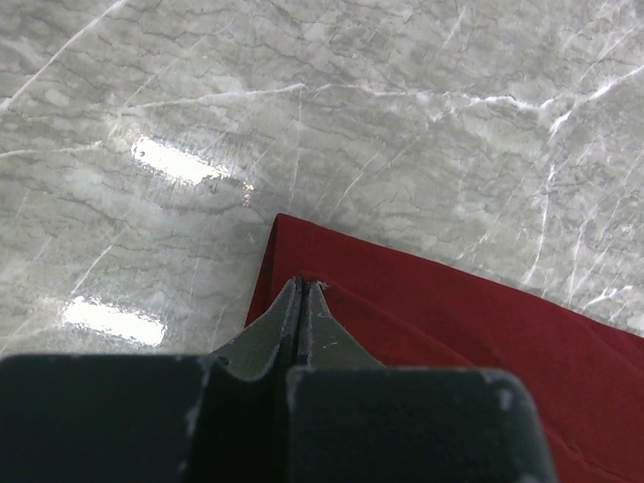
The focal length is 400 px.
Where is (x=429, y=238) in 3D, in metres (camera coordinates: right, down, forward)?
(0.066, -0.003, 0.241)

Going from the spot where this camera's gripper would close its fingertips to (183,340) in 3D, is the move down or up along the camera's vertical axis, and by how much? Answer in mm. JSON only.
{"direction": "down", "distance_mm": 34}

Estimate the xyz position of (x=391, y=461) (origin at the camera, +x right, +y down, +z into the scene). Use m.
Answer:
(0.005, 0.016, 0.029)

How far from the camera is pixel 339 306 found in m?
0.229

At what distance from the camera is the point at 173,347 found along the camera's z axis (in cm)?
20.9

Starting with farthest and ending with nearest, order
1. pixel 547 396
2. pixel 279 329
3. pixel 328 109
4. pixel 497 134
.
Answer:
pixel 547 396, pixel 497 134, pixel 328 109, pixel 279 329

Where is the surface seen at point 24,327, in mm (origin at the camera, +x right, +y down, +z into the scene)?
(-144, 41, 189)

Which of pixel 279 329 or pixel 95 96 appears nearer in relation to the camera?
pixel 279 329

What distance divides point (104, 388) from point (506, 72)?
0.276m

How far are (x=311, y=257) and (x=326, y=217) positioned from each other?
0.078 ft

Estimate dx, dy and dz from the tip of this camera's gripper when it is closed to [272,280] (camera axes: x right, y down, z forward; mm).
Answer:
(-21, 2, 68)

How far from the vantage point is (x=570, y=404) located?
0.910 feet

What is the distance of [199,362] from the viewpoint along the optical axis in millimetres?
35

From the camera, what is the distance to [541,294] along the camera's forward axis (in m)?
0.269

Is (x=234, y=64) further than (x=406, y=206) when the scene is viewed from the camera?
No

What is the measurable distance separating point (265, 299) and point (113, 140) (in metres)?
0.111

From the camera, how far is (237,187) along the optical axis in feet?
0.684

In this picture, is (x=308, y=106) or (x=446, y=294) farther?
(x=446, y=294)

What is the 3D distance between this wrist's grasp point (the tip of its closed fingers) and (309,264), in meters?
0.073

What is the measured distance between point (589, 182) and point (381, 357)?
18.8 cm

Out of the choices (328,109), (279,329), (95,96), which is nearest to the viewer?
(279,329)

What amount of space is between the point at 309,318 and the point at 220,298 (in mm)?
121

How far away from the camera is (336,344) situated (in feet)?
0.283

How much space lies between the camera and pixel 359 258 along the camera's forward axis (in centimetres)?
23.0

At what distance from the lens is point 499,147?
0.811 ft

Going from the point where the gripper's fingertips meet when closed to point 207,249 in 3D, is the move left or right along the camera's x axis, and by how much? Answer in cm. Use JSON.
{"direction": "left", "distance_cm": 5.4}

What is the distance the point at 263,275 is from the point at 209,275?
28 mm
